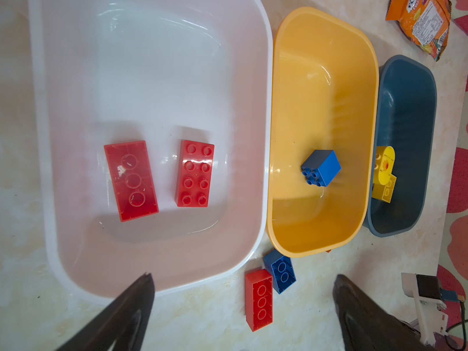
breadth of the blue cube brick at pixel (320, 167): 2.1 inches
depth at the white tub at pixel (41, 151): 4.6 inches
distance the white tub at pixel (41, 151) to the loose long red brick at pixel (259, 299): 10.2 inches
depth of the dark blue-grey tub at pixel (406, 106): 14.1 inches
